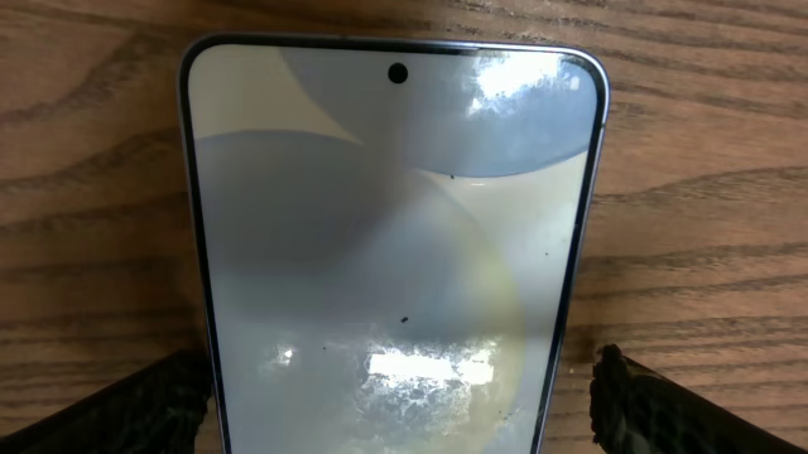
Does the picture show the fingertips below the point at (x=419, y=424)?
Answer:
no
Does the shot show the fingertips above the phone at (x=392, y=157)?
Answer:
no
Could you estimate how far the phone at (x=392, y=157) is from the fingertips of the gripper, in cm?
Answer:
5.1
